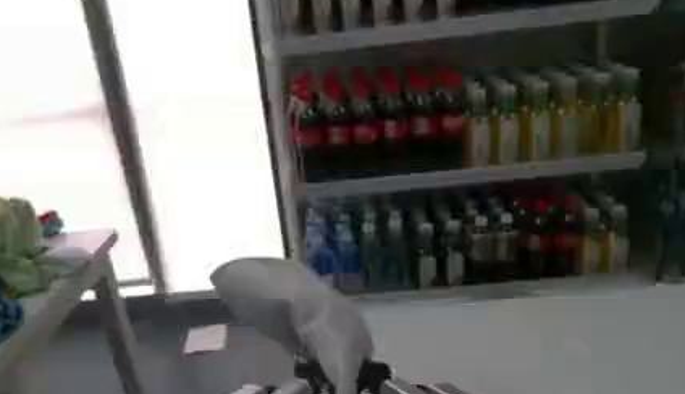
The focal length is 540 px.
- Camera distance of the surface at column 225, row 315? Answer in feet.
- 7.0 ft
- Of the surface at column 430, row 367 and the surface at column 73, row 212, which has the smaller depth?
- The surface at column 430, row 367
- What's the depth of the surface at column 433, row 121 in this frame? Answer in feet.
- 4.5 ft
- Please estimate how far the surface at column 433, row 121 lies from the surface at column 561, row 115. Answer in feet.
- 1.0 ft
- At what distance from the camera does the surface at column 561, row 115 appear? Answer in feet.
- 4.5 ft
